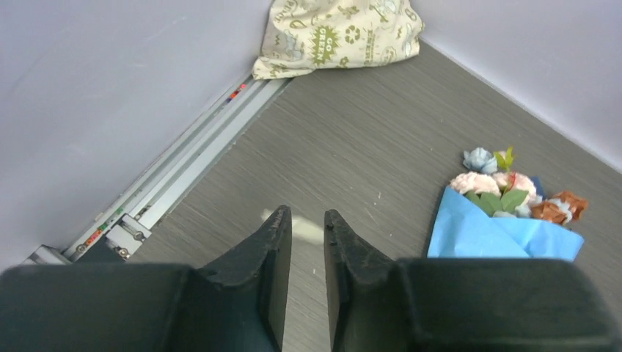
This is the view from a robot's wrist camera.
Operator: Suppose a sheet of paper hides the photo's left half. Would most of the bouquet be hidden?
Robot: no
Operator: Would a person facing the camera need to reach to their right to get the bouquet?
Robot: no
